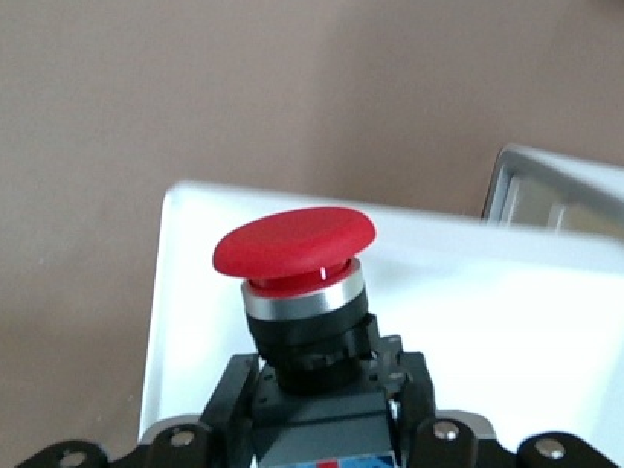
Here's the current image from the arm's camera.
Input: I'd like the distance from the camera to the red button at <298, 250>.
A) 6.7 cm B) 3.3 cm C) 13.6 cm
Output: C) 13.6 cm
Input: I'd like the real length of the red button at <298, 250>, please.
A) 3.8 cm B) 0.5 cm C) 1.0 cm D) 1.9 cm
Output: A) 3.8 cm
